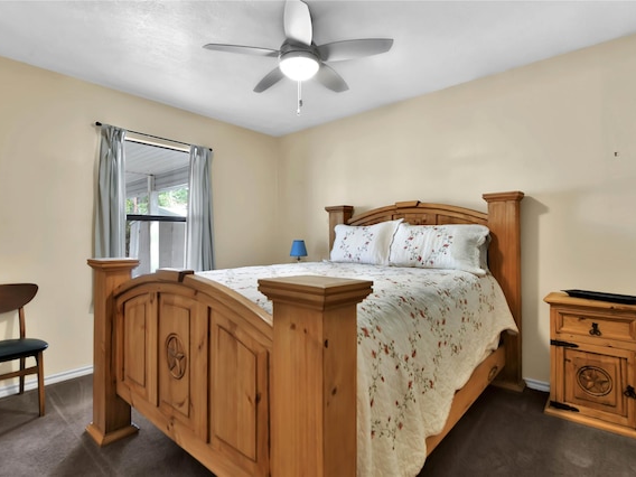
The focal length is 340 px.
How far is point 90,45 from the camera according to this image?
2.34 meters

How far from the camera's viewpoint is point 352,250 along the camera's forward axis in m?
3.17

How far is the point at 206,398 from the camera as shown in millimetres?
1313

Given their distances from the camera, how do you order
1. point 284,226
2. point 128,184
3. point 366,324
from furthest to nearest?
point 284,226 > point 128,184 > point 366,324

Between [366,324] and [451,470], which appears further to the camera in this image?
[451,470]

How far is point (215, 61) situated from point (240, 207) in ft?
6.11

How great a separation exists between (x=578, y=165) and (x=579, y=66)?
2.38ft

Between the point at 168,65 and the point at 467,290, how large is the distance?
8.98 ft

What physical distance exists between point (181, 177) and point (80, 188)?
103 centimetres

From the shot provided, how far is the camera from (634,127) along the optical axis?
7.65 ft

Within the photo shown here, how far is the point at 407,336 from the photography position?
1.36m

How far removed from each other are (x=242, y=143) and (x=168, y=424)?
3.37m

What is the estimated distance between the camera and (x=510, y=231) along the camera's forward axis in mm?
2670

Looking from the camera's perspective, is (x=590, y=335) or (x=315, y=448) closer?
(x=315, y=448)

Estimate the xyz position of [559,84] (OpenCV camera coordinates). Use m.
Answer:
(1.81, -1.16, 2.61)

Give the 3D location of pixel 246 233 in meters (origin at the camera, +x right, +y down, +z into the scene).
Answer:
(-0.90, -0.06, 4.23)

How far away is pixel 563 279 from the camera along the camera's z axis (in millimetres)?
2565

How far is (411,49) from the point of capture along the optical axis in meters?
2.49

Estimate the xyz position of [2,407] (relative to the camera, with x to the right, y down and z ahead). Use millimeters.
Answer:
(-2135, 1140, 2232)

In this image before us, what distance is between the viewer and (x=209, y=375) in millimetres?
1305

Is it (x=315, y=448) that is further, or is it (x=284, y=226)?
(x=284, y=226)

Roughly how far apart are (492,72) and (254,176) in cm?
276

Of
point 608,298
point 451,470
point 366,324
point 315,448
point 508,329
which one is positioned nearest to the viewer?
point 315,448
